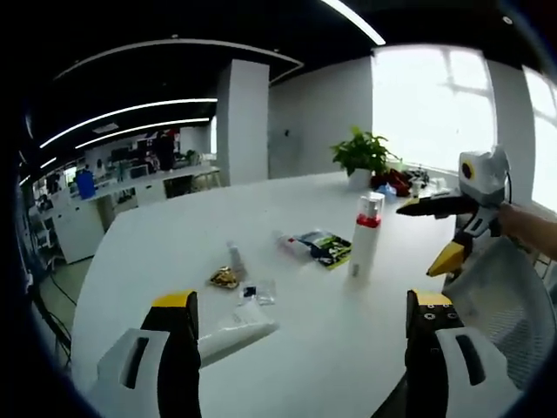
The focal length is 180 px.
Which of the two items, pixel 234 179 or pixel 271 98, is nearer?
pixel 234 179

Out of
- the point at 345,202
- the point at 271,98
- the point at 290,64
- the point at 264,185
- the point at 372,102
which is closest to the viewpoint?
the point at 345,202

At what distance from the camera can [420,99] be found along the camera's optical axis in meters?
1.55

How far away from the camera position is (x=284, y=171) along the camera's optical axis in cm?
349.6

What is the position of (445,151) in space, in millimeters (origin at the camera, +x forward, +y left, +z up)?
(1556, -1742, 753)

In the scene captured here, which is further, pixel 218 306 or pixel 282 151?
pixel 282 151

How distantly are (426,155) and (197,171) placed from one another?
3.01 metres

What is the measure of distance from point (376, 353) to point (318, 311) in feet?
0.38

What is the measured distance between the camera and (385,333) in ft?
0.67

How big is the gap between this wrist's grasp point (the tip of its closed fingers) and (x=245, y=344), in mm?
158

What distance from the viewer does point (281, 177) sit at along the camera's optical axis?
11.768ft

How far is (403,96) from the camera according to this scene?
169.3 centimetres

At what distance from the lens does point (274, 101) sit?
10.570ft

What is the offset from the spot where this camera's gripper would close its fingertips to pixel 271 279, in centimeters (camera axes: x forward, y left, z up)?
(20.7, 4.7, -7.2)

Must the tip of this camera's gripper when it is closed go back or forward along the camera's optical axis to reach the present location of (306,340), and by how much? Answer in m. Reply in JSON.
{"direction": "forward", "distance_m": 0.085}

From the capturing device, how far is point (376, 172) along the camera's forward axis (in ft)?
3.36

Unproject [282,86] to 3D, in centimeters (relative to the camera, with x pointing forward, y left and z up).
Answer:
(298.4, 29.2, 251.9)

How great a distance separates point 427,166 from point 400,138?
0.50 metres

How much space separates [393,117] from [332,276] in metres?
2.38

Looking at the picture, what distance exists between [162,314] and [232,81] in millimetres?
3016

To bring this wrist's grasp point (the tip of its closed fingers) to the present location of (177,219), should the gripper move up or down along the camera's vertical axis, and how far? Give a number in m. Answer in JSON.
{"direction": "up", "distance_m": 0.035}

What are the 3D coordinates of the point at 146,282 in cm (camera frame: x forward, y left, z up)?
(27.4, 32.0, -14.3)

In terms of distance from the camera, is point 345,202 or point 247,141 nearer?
point 345,202

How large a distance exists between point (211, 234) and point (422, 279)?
0.55 meters

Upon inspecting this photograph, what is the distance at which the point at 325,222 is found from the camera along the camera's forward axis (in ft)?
1.92

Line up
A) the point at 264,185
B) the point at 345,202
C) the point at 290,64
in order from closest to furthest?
1. the point at 345,202
2. the point at 264,185
3. the point at 290,64

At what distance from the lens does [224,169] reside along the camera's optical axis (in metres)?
2.71
